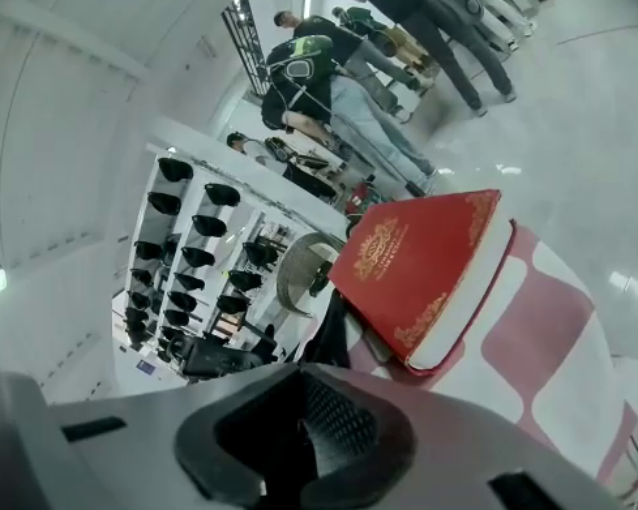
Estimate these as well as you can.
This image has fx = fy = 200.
How far from the camera would you say point (350, 161) is? -> 3.40 m
How much distance lies between point (238, 165) and point (298, 141), point to point? -> 2.39 m
Can you see whether point (298, 141) or point (309, 198) is farther from the camera? -> Point (298, 141)
Do you think point (423, 367) or point (238, 165) is closer to the camera? -> Point (423, 367)
